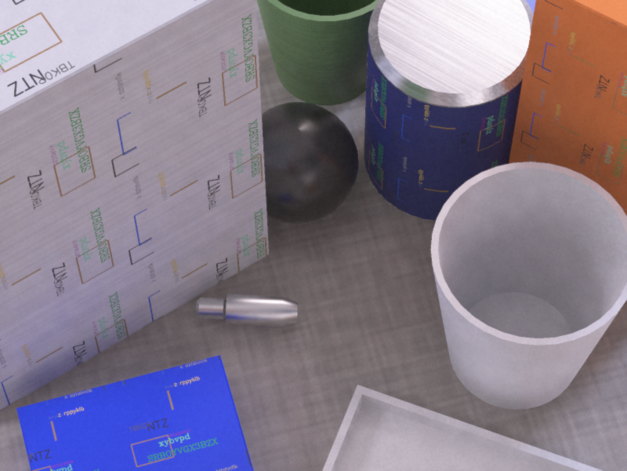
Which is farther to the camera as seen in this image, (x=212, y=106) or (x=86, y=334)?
(x=86, y=334)

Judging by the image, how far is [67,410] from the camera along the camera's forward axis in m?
0.84

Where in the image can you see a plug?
(249, 309)

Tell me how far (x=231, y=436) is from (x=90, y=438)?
0.06m

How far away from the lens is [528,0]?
0.93 m

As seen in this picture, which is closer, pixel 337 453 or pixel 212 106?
pixel 212 106

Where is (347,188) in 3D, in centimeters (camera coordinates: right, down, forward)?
(1.6, -2.2, 88.9)

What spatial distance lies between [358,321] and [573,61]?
6.84 inches

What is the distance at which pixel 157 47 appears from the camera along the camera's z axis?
71.4cm

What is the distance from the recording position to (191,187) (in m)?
0.81

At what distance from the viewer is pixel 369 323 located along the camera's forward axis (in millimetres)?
892

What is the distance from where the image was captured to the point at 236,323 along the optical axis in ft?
2.90

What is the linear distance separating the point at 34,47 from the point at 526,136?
0.25 meters

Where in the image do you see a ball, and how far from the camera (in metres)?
[306,162], 0.872 metres

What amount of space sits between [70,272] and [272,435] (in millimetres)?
125

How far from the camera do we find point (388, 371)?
0.88 meters

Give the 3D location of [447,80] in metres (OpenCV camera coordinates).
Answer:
(0.057, -0.066, 0.824)

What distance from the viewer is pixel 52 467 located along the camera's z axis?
0.83 meters

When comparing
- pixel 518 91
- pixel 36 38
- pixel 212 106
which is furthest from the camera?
pixel 518 91
